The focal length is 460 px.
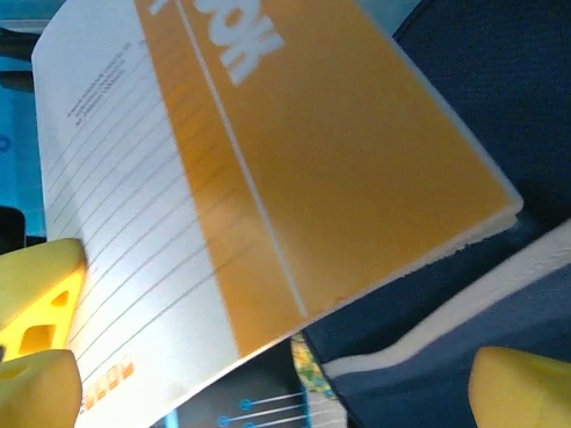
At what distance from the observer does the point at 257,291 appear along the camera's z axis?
0.103 m

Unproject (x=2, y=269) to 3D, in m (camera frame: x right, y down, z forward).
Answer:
(-0.090, 0.018, 0.140)

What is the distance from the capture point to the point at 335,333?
26.7 cm

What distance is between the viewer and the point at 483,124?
0.159m

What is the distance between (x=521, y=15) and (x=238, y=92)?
0.090m

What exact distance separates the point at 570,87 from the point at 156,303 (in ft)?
0.421

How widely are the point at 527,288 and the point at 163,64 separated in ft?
0.451

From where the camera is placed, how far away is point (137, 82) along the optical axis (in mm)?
153

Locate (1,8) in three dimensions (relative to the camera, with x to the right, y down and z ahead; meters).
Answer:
(-0.434, -0.314, 0.664)

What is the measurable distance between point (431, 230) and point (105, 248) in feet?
0.329

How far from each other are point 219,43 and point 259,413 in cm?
70.5

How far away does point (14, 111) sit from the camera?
2.323ft

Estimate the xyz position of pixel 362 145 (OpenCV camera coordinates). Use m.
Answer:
(0.016, -0.015, 0.097)

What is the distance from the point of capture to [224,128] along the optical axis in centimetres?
12.2

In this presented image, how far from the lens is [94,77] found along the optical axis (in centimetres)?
17.3

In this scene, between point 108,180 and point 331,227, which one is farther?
point 108,180

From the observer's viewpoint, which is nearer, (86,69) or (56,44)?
(86,69)

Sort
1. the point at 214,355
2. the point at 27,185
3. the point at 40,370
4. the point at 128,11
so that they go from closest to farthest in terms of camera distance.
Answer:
1. the point at 40,370
2. the point at 214,355
3. the point at 128,11
4. the point at 27,185

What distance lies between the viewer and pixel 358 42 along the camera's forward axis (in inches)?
4.08

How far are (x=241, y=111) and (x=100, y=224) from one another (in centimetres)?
6.3

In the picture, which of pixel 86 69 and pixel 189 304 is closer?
pixel 189 304

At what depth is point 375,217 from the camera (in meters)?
0.091

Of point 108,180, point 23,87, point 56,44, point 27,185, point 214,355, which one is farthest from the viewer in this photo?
point 27,185
